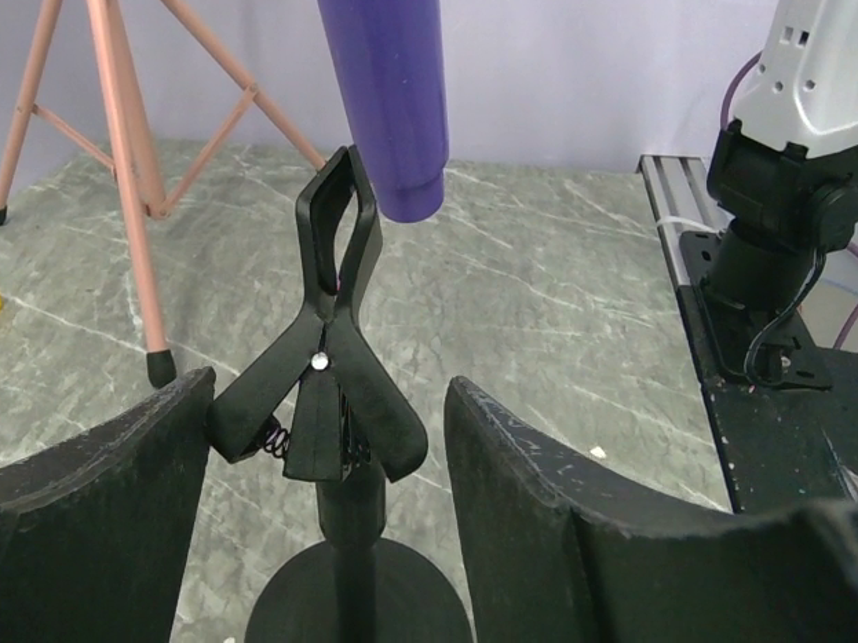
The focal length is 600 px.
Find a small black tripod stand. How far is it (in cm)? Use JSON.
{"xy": [356, 591], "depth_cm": 24.2}
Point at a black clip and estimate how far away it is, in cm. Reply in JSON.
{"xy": [351, 402], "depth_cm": 13.3}
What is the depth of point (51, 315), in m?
0.508
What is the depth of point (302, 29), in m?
0.716
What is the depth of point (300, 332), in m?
0.136
